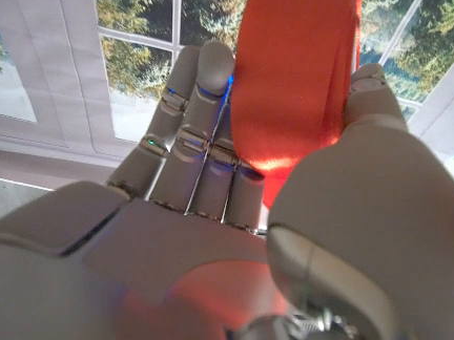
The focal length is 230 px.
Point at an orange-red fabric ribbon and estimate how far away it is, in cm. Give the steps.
Position in the image: (297, 55)
Edges: (234, 78), (347, 92)
Size in pixels = sqrt((347 - 234)^2 + (92 - 78)^2) = 114 px
Physical size: about 4.3 cm
Distance from the camera = focal length * physical size / size in pixels = 230 * 4.3 / 114 = 8.7 cm
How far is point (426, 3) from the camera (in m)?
0.336
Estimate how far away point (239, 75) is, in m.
0.095
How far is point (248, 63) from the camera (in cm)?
9.1
